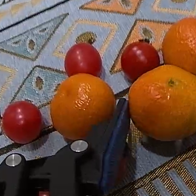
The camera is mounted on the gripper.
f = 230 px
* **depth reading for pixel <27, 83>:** 7 inches
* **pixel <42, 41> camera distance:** 8 inches
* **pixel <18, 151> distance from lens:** 6 inches
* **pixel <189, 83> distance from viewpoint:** 4 inches
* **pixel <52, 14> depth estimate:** 9 inches
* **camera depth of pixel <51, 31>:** 8 inches
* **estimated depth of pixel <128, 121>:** 5 inches
